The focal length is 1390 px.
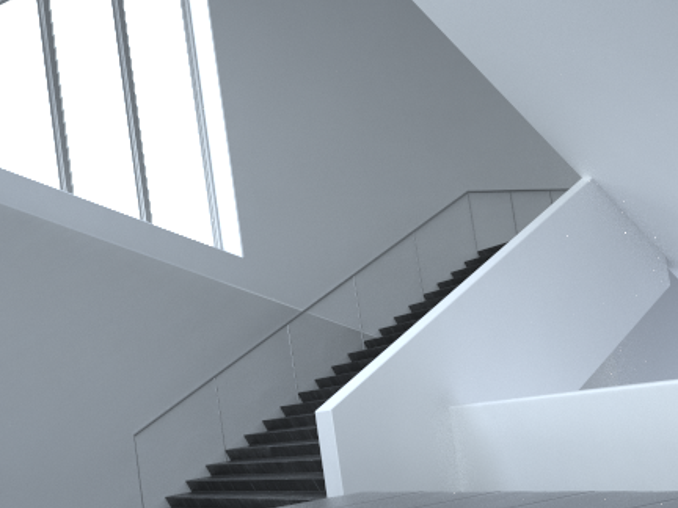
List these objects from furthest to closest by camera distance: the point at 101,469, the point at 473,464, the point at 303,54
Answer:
the point at 303,54 > the point at 101,469 > the point at 473,464

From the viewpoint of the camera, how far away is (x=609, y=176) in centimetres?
1770

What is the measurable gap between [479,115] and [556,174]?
2.22 meters

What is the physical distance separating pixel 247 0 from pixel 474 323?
8.97 meters

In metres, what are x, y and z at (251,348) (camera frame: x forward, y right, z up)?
(21.41, -1.33, -1.45)

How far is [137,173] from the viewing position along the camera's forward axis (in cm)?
2131

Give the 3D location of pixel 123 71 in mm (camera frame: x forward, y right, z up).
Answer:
(21472, -3305, 2808)

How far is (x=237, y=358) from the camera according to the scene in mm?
21230

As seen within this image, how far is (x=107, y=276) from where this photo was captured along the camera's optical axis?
20040 millimetres

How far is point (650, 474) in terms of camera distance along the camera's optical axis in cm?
1184

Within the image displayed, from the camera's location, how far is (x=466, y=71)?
25.6m

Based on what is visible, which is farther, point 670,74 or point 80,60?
point 80,60

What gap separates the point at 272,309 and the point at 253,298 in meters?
0.39

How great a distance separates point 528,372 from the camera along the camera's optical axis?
16.3 m

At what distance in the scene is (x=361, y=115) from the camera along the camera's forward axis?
23737 millimetres

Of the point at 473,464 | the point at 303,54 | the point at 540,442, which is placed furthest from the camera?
the point at 303,54

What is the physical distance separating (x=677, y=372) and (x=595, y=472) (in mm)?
13184

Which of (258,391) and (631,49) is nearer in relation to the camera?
(631,49)

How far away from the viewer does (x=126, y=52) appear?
2149 cm

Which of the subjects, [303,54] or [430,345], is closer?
[430,345]

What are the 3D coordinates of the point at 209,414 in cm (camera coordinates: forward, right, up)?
(2073, -191, -238)

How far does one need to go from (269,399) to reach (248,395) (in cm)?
39

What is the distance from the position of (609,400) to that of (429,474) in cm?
291
